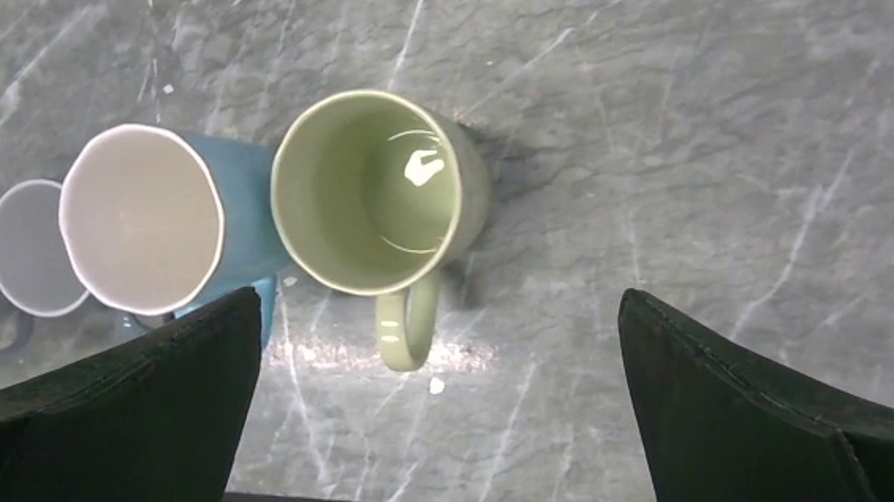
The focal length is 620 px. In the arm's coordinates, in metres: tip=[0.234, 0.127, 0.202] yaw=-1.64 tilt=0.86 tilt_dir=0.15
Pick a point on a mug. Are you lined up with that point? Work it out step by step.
Mug: at (166, 227)
Going straight down, the gripper lands at: (544, 247)
Offset right in the picture ≈ -0.170 m
Offset up in the picture ≈ 0.012 m
Picture right, in the arm's axes = (cos(yaw), sin(yaw)) = (cos(-1.64), sin(-1.64)) = (-0.069, -0.998)
Picture up, in the arm's axes = (-sin(yaw), cos(yaw)) = (0.998, -0.069)
Move = offset right × picture right + offset up × picture up = -0.170 × (-0.069, -0.998) + 0.012 × (0.998, -0.069) = (0.024, 0.169) m
New position = tip + move = (0.234, 0.127) + (0.024, 0.169) = (0.258, 0.296) m
Distance to move = √(0.024² + 0.169²) = 0.171 m
Lined up (within 0.02 m)? 0.171 ≥ 0.02, so no
